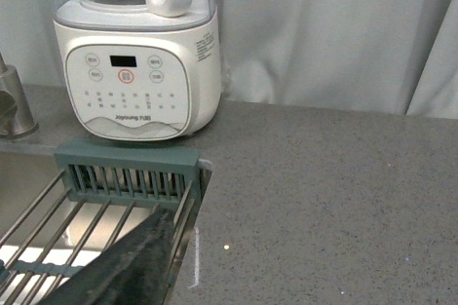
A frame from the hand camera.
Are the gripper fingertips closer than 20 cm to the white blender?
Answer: No.
